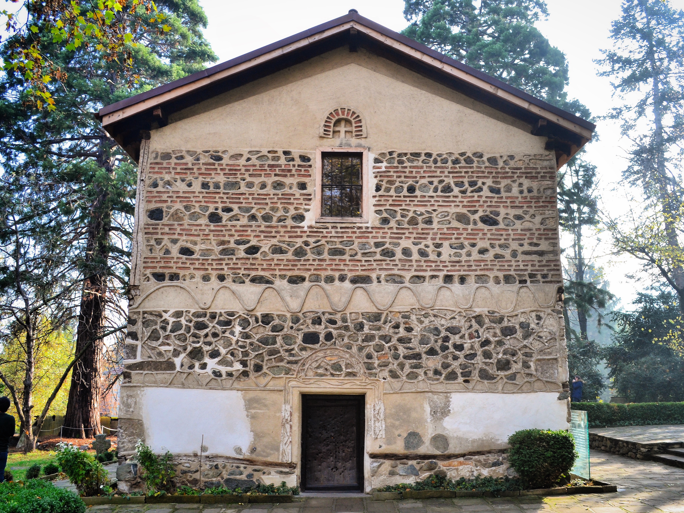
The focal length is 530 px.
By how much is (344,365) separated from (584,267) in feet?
73.1

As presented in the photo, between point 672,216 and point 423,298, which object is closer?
point 423,298

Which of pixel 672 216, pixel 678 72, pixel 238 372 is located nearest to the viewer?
pixel 238 372

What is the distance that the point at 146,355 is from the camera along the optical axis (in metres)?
8.03

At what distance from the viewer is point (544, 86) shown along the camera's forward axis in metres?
21.2

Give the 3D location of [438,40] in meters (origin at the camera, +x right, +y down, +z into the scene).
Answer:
(4.16, -9.29, 22.79)

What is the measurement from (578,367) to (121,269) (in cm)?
1668

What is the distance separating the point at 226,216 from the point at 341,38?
3563mm

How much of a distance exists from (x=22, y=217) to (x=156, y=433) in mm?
9427

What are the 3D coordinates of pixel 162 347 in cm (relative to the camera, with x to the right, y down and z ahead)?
(-270, 136, 804)

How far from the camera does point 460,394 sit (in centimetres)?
796

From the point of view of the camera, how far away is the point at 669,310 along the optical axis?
20.9m

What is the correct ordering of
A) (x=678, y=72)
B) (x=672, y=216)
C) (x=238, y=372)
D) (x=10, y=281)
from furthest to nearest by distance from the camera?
(x=678, y=72) > (x=672, y=216) > (x=10, y=281) > (x=238, y=372)

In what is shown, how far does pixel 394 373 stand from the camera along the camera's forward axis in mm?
7982

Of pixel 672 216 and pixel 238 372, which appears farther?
pixel 672 216

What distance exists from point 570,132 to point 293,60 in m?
4.67

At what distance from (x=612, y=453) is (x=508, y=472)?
6926 mm

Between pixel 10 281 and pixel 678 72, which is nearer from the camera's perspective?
pixel 10 281

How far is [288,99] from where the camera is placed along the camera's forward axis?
8.76 meters

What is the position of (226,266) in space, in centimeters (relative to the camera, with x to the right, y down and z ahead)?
(-178, 15, 824)

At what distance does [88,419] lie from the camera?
52.6 ft

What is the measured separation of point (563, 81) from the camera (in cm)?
2123

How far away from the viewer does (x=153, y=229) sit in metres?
8.33
